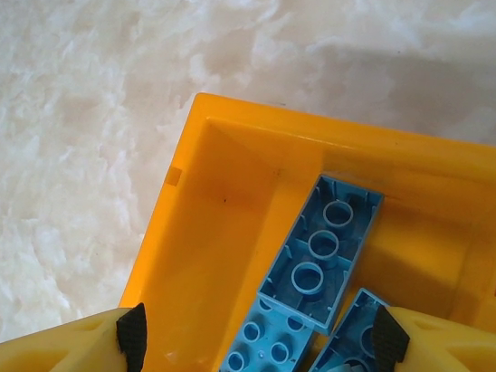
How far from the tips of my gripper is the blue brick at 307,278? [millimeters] 62 mm.
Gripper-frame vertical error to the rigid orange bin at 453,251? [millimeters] Down 21 mm.
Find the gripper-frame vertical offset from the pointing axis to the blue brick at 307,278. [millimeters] Down 27 mm.
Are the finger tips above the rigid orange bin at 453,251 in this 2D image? No.
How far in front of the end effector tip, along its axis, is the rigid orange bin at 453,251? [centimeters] 6 cm.
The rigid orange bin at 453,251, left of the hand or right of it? Right.
